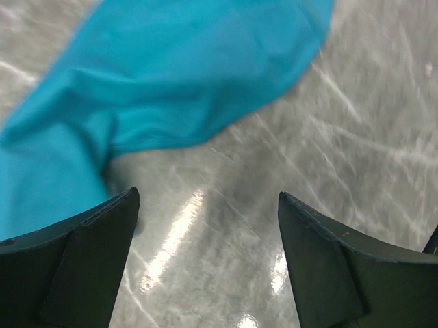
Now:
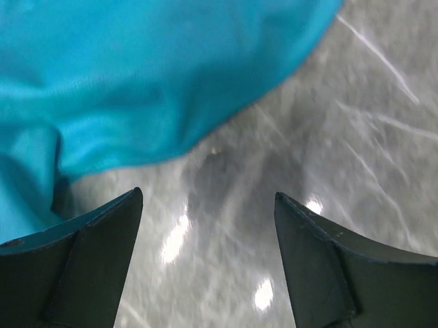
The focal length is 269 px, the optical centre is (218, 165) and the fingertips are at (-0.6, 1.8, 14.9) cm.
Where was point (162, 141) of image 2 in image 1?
[192, 129]
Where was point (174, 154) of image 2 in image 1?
[197, 141]
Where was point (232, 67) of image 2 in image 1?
[245, 83]
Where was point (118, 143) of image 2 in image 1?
[161, 127]
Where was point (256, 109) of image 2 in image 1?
[256, 116]
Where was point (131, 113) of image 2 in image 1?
[176, 106]
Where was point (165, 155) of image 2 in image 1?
[191, 141]
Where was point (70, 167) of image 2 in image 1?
[121, 143]
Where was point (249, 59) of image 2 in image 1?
[255, 80]
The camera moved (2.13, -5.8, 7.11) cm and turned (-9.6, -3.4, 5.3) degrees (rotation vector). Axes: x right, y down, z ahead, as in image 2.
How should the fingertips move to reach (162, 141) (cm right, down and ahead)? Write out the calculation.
Match in image 1: (192, 129)
Lens distortion: small
Corrected for the turn = (192, 129) rotated by (9.6, 3.4, -5.3) degrees = (202, 84)
Shift in y = 84 - 141 = -57 px
Pixels from centre = 84 - 165 = -81 px
Depth = (focal length * move down - pixels from centre * move ahead) / shift = (269 * (-5.8) - (-81) * 7.11) / (-57) = (-1560.2 - (-575.91)) / (-57) = -984.29 / (-57) = 17.3 cm
Right of the camera = (x - centre x) * depth / focal length = (162 - 218) * 17.3 / 269 = -3.6 cm
Down from the camera = (y - centre y) * depth / focal length = (141 - 165) * 17.3 / 269 = -1.5 cm
From the fingertips = (right, down, depth) - fingertips = (-3.6, -1.5, 17.3) - (-0.6, 1.8, 14.9) = (-3.0, -3.3, 2.4) cm
Between the fingers? no
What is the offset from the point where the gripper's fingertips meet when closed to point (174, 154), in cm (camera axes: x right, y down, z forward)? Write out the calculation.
Match in image 1: (197, 141)
Lens distortion: small
Corrected for the turn = (197, 141) rotated by (9.6, 3.4, -5.3) degrees = (208, 96)
Shift in y = 96 - 154 = -58 px
Pixels from centre = 96 - 165 = -69 px
Depth = (focal length * move down - pixels from centre * move ahead) / shift = (269 * (-5.8) - (-69) * 7.11) / (-58) = (-1560.2 - (-490.59)) / (-58) = -1069.61 / (-58) = 18.4 cm
Right of the camera = (x - centre x) * depth / focal length = (174 - 218) * 18.4 / 269 = -3.0 cm
Down from the camera = (y - centre y) * depth / focal length = (154 - 165) * 18.4 / 269 = -0.8 cm
From the fingertips = (right, down, depth) - fingertips = (-3.0, -0.8, 18.4) - (-0.6, 1.8, 14.9) = (-2.4, -2.6, 3.5) cm
Between the fingers? no
